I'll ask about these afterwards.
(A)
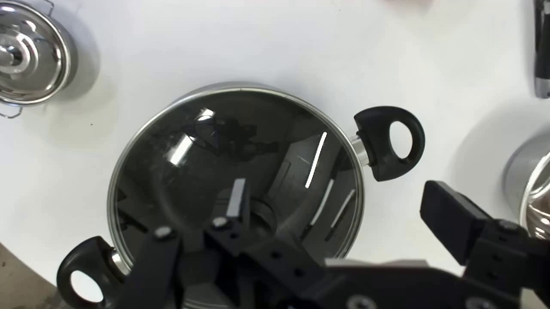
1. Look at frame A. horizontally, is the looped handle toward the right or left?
right
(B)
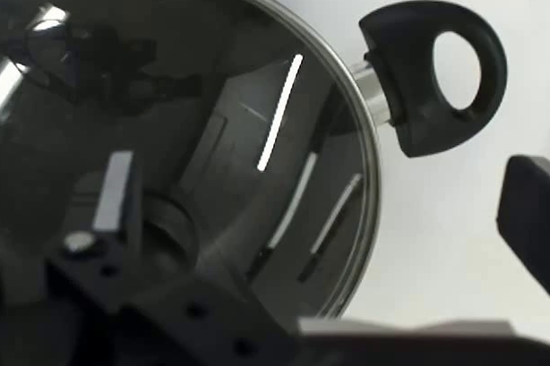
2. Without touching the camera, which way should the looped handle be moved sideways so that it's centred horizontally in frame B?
left
